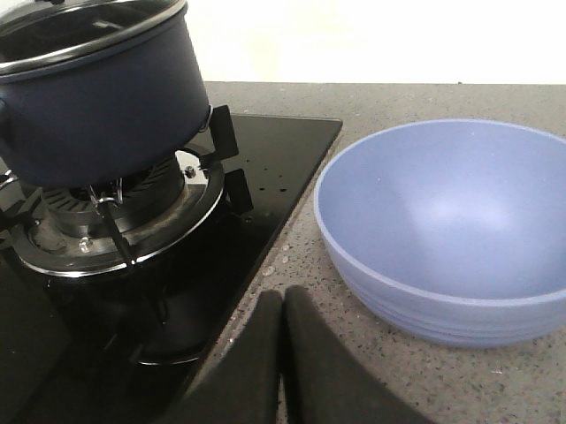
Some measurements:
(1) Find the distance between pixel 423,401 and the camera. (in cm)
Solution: 21.1 cm
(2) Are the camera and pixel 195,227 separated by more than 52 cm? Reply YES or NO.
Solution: NO
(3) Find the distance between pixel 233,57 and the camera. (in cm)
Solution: 56.7 cm
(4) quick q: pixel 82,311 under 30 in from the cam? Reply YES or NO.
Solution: YES
